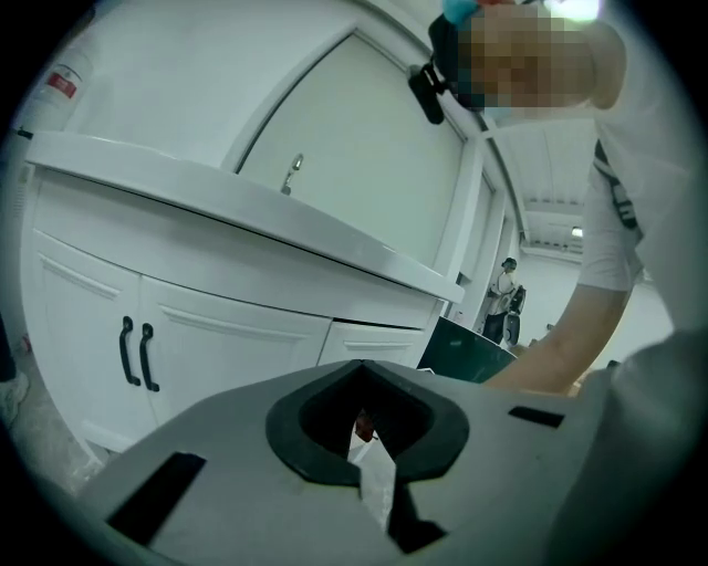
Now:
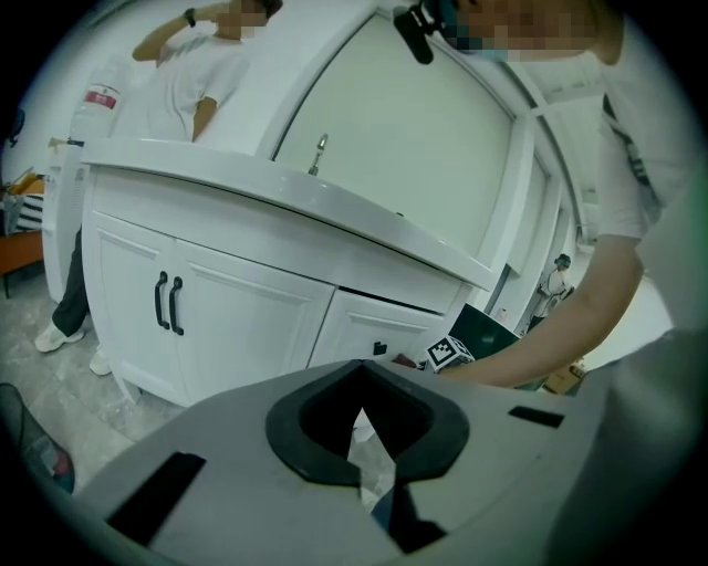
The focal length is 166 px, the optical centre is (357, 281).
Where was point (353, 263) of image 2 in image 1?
[345, 294]
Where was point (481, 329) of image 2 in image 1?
[449, 335]
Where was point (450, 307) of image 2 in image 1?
[428, 322]
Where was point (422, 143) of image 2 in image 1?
[383, 163]
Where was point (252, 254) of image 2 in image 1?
[237, 292]
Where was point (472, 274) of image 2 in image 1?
[445, 291]
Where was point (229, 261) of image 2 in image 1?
[208, 301]
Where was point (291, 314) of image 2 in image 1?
[283, 352]
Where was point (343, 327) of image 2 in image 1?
[336, 357]
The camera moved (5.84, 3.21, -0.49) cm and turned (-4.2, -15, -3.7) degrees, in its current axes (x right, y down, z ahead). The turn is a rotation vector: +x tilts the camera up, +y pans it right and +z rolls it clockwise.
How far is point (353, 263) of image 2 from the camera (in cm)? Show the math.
Same point in image 1: (345, 294)
Lens distortion: small
With the camera's turn undone = (345, 294) rotated by (4.2, 15, 3.7) degrees = (388, 282)
Parallax in x = 388 − 353 = 35 px
Pixels from centre = 388 − 357 = 31 px
Depth = (focal length × move right − pixels from centre × move ahead) / parallax = (166 × 5.84 − 31 × (-0.49)) / 35 = (969.44 − (-15.19)) / 35 = 984.63 / 35 = 28.1 cm
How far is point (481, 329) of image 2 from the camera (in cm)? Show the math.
Same point in image 1: (449, 335)
Lens distortion: too large to triangulate
Estimated depth ≈ 47.3 cm
